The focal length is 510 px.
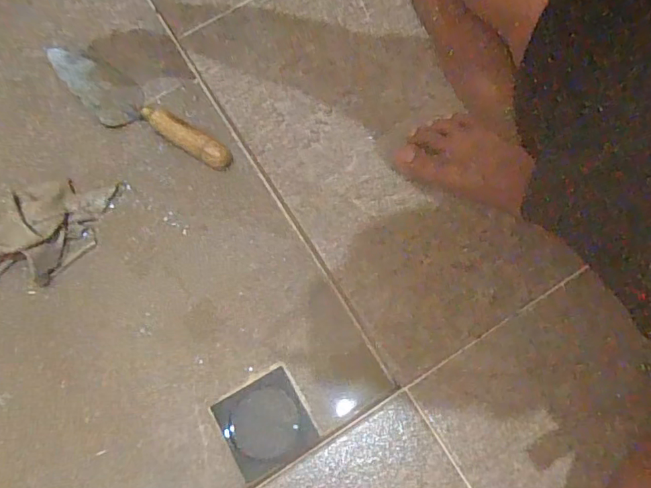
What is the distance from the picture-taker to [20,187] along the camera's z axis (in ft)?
2.193

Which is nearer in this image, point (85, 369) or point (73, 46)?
point (85, 369)

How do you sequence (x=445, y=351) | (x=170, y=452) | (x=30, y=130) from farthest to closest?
(x=30, y=130) > (x=170, y=452) > (x=445, y=351)

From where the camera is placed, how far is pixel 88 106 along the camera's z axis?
0.701 meters

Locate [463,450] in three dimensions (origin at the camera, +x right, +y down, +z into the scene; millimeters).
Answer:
(138, 206, 510)

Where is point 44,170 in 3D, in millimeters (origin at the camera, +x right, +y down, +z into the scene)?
(-381, -100, 695)

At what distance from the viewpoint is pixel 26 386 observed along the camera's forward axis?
0.625m

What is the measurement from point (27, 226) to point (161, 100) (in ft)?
0.804

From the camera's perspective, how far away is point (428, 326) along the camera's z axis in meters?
0.547

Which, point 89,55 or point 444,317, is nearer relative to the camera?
point 444,317

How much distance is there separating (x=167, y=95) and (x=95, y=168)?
14.5 centimetres

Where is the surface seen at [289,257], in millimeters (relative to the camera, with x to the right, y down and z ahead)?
(-47, 17, 665)

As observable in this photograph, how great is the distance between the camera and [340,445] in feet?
1.696

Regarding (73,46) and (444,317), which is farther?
(73,46)

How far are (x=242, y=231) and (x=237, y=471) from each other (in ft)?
0.957

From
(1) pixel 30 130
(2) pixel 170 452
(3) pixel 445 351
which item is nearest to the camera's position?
(3) pixel 445 351

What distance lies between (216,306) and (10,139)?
1.249 ft

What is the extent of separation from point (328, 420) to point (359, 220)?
243 mm

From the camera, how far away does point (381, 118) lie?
24.11 inches

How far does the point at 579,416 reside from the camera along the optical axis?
513 millimetres

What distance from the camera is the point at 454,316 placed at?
1.798 feet

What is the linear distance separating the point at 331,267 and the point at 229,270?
0.539ft

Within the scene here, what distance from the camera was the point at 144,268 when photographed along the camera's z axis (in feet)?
2.179
